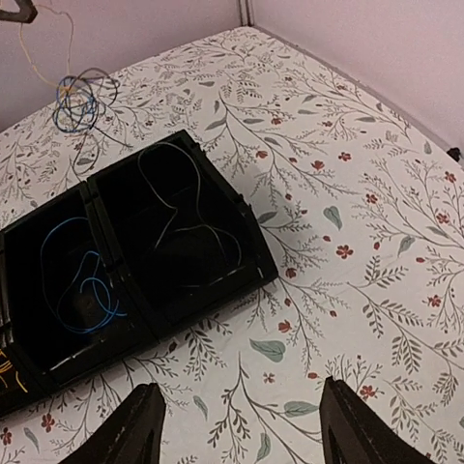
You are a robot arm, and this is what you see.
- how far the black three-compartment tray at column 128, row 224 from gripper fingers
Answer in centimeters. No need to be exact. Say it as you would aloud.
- thirty-one centimetres
